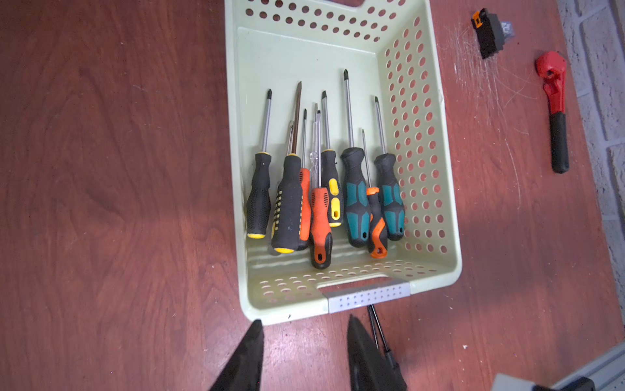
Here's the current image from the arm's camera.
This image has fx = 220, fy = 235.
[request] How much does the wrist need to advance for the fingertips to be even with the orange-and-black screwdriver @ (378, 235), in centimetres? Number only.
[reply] 14.9
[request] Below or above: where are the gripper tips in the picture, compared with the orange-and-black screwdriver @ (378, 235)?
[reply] below
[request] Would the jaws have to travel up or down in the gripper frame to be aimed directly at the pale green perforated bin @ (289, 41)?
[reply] up
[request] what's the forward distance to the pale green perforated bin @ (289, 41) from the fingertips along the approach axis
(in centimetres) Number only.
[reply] 26.7
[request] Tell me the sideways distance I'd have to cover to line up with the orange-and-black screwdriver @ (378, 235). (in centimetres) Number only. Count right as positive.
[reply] 8.2
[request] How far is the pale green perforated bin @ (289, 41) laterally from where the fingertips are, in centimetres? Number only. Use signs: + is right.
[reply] -2.4
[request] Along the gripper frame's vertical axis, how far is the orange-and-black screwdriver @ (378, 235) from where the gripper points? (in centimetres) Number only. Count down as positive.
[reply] 6.5
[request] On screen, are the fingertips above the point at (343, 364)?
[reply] yes
